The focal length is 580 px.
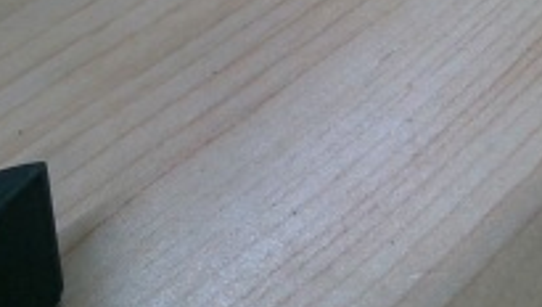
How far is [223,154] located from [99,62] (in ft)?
0.118

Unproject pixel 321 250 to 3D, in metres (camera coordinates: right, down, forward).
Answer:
(0.009, 0.017, 0.103)

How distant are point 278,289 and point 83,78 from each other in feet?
0.200

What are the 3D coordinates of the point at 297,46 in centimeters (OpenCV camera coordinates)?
(0.6, -2.3, 12.3)

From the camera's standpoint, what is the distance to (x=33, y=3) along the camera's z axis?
13.1 centimetres

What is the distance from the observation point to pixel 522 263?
100mm

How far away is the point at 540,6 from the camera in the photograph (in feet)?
0.411

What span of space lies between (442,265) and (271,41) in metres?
0.058

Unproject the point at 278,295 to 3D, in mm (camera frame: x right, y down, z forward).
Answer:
(1, 24, 99)

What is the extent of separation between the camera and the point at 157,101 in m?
0.117

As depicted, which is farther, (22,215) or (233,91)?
(233,91)

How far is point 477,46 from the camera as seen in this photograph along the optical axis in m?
0.121

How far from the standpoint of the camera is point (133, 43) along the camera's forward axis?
0.125 metres

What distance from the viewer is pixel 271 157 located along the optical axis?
11.1cm

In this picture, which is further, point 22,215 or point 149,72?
point 149,72

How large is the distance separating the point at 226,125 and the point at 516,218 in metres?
0.057

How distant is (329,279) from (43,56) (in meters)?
0.077

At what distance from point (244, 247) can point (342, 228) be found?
1.8cm

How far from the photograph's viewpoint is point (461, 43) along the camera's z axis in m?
0.121

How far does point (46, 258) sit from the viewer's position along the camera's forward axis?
0.266 feet

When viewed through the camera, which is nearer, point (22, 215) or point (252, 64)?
point (22, 215)
